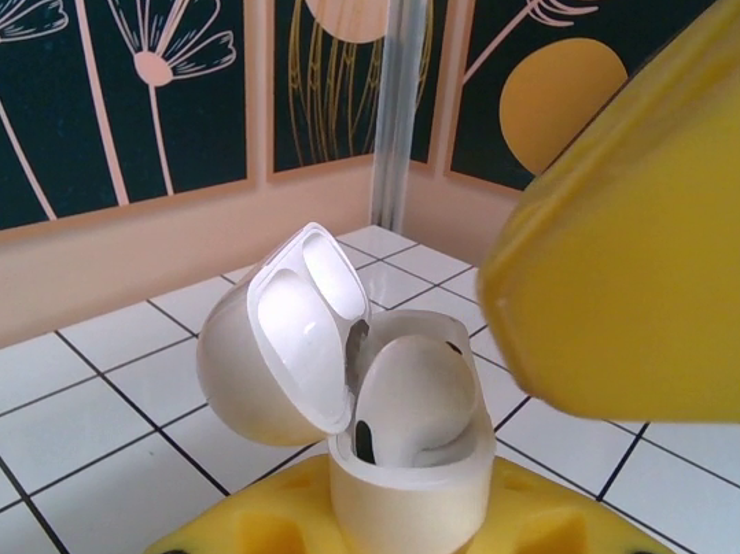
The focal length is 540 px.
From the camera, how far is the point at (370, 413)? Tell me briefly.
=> Depth: 6.7 cm.
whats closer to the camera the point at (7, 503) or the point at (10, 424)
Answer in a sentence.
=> It looks like the point at (7, 503) is nearer.
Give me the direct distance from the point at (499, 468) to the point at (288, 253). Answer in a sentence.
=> They're about 4.5 cm apart.
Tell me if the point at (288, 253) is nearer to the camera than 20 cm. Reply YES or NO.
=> YES
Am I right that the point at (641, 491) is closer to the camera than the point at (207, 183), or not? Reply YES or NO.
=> YES
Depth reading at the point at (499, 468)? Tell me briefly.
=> 7.9 cm.
